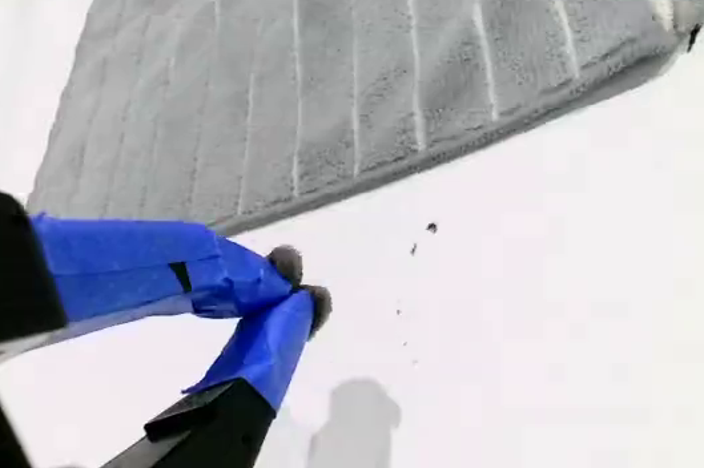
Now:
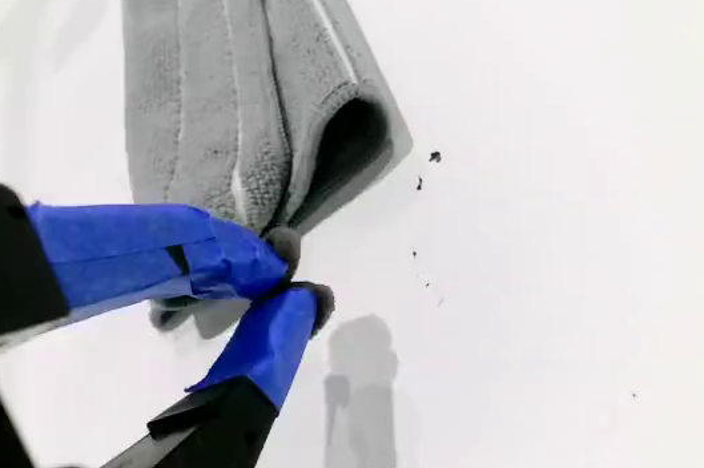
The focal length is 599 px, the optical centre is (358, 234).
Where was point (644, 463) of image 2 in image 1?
out of view
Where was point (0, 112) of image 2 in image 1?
out of view
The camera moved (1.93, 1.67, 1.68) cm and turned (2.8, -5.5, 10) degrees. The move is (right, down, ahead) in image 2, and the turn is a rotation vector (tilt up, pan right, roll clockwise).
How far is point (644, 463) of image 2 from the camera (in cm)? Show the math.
Match in image 1: out of view, so can't triangulate
Depth by eye ≈ 11.4 cm
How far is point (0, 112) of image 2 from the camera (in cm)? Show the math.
Match in image 1: out of view, so can't triangulate
Depth by eye ≈ 44.0 cm
